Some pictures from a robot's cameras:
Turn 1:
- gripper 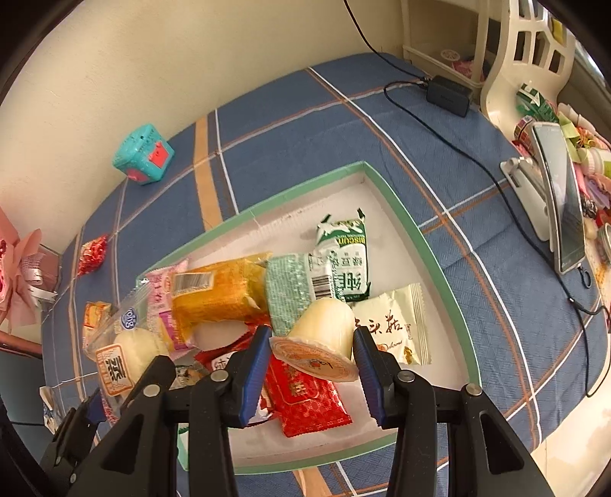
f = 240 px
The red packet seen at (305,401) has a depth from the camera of 16.8 centimetres.
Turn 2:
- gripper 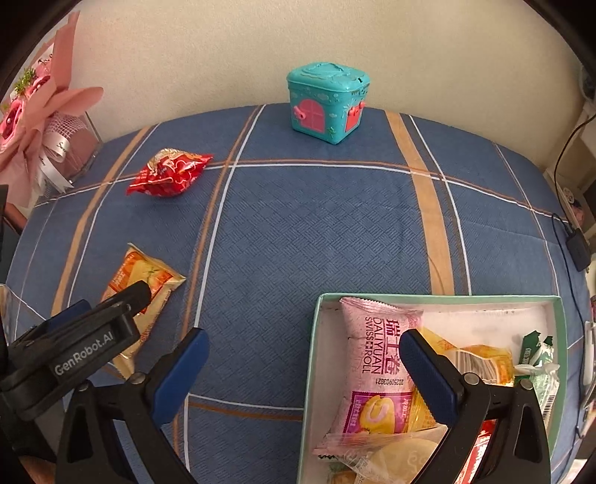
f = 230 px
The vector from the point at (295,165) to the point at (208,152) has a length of 11.3 centimetres.
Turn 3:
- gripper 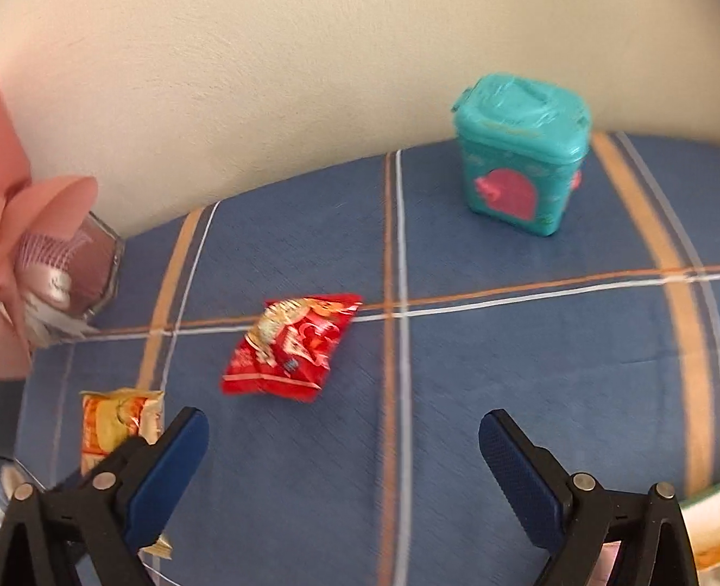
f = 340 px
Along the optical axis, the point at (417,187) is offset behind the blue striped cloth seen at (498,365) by 8.1 centimetres.
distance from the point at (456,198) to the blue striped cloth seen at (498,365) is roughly 13.0 centimetres
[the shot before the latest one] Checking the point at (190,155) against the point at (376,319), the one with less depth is the point at (376,319).
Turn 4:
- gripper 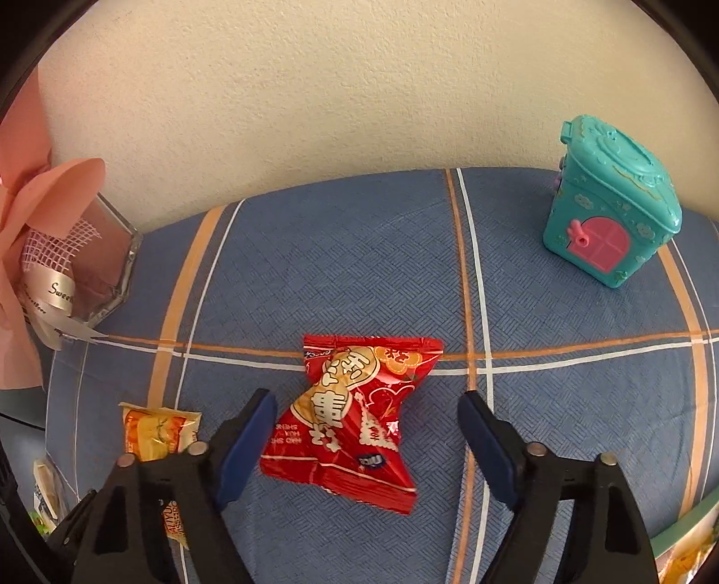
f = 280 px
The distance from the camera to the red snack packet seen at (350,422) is 9.4 centimetres.
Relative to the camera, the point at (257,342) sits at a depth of 16.4 centimetres.
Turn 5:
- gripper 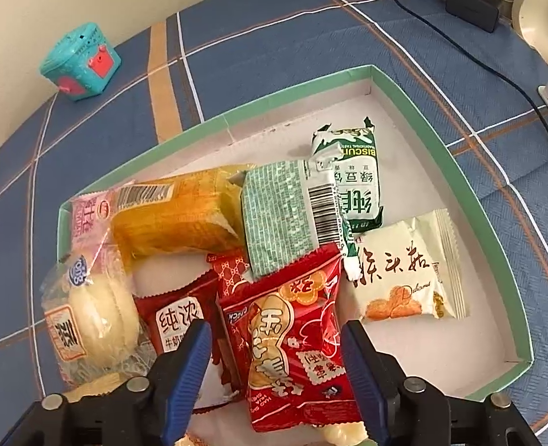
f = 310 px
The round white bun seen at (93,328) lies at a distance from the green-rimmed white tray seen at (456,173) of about 22.1 centimetres.
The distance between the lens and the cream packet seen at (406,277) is 15.0 centimetres.
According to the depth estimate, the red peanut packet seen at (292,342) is 11.9 centimetres from the camera.
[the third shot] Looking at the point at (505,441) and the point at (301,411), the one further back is the point at (301,411).
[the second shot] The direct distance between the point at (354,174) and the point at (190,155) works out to 17.5 centimetres.
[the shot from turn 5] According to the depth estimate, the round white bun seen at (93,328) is 13.0 centimetres from the camera.
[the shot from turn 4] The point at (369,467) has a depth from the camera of 8.9 centimetres.
